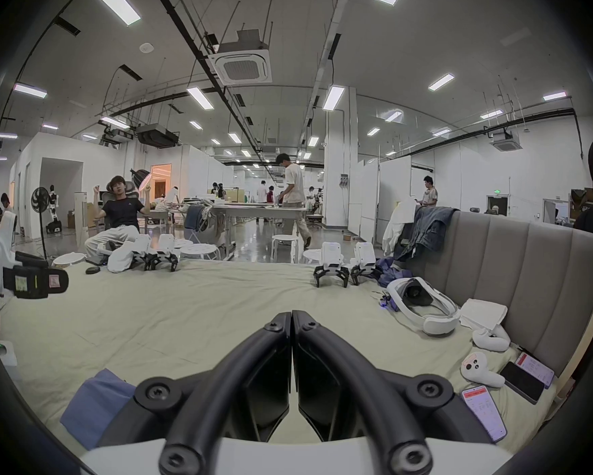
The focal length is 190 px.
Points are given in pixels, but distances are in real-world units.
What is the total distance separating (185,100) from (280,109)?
3.661 metres

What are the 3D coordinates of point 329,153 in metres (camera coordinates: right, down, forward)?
(1.078, -2.731, 5.796)

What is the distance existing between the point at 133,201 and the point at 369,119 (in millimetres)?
7707

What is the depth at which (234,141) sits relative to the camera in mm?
7018

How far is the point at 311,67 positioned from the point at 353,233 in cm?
512.9

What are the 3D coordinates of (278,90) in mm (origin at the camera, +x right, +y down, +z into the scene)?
(-639, -5080, 5368)

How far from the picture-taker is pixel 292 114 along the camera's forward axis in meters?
6.435

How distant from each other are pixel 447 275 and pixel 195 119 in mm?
8717

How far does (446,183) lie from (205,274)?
837.3 cm

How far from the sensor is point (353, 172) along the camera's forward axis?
5.239 meters

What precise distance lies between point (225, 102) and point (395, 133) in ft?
21.869

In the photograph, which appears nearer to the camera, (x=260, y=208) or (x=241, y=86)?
(x=260, y=208)

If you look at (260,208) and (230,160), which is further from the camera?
(230,160)

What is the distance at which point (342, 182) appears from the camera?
19.353 feet

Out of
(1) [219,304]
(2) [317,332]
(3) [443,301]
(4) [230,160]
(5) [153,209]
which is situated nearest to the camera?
(2) [317,332]

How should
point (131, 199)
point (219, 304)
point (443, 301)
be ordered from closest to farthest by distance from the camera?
point (443, 301) → point (219, 304) → point (131, 199)

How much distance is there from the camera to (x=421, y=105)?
513.0 cm

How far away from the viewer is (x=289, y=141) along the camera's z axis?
7301mm

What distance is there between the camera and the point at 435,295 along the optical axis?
477mm

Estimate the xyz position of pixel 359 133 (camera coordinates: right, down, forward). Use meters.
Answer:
(2.511, -4.066, 6.580)

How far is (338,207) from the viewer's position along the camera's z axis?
6025 mm

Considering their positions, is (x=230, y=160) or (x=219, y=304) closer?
(x=219, y=304)

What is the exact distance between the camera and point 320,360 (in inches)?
2.68
